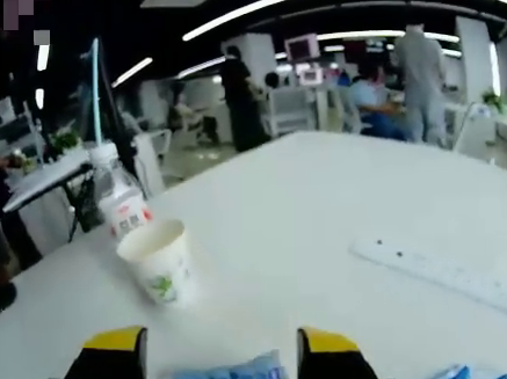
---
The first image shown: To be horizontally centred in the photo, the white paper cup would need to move right.
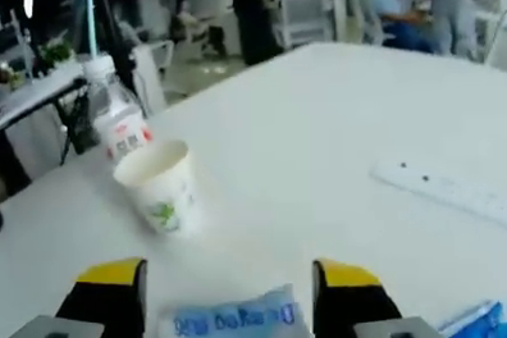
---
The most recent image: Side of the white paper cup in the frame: left.
